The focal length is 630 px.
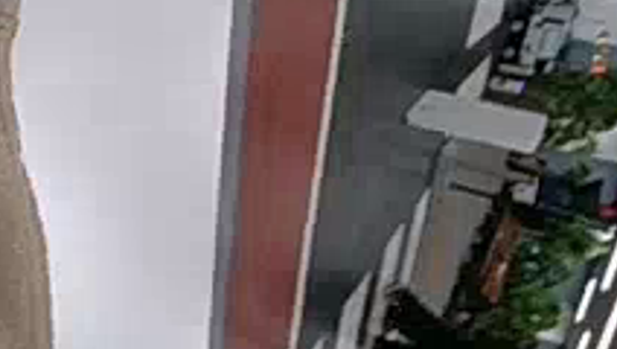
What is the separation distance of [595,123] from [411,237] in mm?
3741

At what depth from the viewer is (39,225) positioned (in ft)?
0.925

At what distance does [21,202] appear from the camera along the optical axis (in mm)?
263

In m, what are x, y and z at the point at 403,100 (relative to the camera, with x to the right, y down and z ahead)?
(0.651, -0.530, 4.582)

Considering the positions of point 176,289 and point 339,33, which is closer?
point 176,289

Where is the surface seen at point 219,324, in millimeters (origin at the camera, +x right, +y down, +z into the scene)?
(-384, 638, 2684)

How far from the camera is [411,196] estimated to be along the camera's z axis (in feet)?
19.280

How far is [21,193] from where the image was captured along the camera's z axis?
26.3cm

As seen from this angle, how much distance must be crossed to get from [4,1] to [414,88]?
4682 mm

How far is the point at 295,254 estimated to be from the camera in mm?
3349

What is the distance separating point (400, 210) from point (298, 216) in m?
2.495

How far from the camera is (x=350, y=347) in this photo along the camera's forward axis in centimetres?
527.4

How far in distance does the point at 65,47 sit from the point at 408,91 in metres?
4.512

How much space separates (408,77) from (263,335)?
2.214 meters

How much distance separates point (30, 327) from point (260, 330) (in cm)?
300.3

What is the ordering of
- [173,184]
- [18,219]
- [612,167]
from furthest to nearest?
[612,167], [173,184], [18,219]

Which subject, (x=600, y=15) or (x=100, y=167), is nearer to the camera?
(x=100, y=167)

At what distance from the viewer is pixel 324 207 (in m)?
3.621

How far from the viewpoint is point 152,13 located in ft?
1.108

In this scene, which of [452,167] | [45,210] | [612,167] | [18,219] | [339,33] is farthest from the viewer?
[612,167]

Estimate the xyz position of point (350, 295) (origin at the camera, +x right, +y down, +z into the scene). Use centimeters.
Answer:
(29.1, 88.6, 476.0)

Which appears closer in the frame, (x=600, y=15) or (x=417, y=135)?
(x=417, y=135)

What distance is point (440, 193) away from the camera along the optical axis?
7079mm
